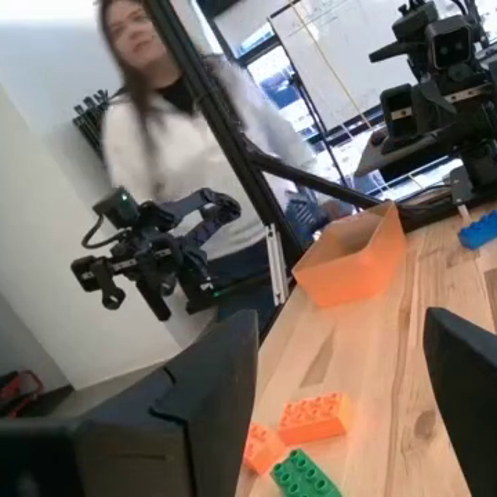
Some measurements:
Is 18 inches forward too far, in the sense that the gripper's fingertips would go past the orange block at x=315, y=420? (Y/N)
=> Y
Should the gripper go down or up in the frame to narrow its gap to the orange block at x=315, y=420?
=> Down
